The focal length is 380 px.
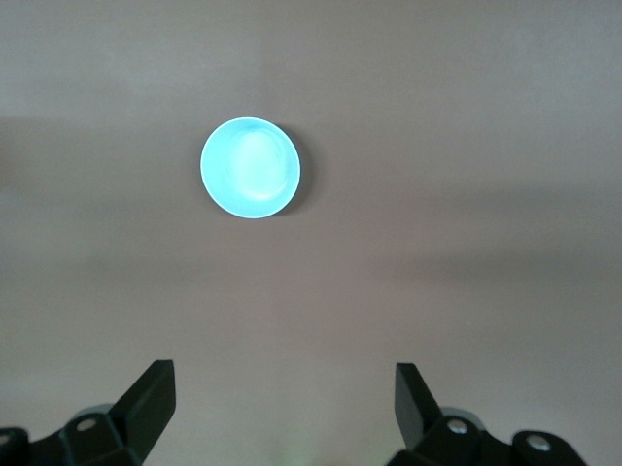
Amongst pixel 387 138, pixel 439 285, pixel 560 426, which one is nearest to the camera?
pixel 387 138

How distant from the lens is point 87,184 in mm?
516

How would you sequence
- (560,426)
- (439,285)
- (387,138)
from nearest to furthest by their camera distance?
1. (387,138)
2. (439,285)
3. (560,426)

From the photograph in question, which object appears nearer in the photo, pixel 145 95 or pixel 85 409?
pixel 145 95

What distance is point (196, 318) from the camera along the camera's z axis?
56.3cm

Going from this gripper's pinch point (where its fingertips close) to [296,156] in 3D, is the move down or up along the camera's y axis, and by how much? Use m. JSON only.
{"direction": "up", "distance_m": 0.152}

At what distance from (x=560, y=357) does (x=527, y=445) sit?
1.759ft

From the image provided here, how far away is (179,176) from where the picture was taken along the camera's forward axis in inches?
19.77

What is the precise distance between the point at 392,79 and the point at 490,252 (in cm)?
25.6

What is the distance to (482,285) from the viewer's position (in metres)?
0.51

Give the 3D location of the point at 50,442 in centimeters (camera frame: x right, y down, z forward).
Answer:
(-7.4, 5.8, 10.5)

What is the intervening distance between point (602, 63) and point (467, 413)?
19.48 inches

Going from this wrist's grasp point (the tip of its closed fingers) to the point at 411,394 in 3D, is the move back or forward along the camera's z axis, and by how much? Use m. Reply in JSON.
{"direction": "back", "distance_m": 0.041}

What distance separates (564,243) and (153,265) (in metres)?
0.56

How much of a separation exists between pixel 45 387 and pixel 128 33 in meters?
0.58

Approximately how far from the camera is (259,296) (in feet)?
1.78

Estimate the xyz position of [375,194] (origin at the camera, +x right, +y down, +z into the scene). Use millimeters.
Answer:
(80, -52, 486)

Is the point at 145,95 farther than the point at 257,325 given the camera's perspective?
No

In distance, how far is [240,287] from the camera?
0.54 m

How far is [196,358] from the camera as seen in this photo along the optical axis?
583 millimetres

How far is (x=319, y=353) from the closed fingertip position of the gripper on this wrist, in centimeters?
41.5

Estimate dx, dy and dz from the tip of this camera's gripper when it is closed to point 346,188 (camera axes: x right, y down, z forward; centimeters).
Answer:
(5.3, -11.9, 32.4)

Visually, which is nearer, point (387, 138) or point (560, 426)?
point (387, 138)

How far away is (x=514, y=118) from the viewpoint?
445mm

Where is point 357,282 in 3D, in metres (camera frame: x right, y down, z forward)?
(0.061, 0.066, 0.523)

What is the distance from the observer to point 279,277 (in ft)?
1.74

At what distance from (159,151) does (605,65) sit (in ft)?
1.78
